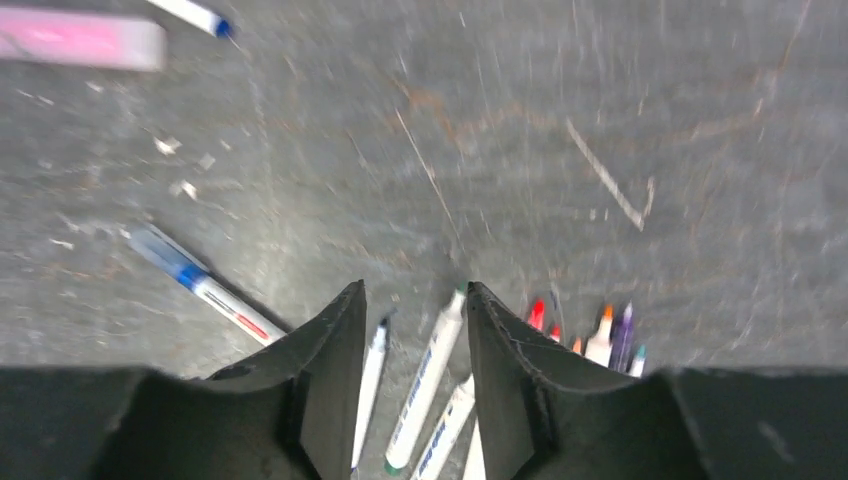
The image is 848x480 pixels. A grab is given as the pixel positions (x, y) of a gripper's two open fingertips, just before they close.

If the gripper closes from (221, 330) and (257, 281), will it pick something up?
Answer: Yes

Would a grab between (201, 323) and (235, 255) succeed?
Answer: Yes

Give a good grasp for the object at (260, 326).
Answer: [[188, 307], [224, 253]]

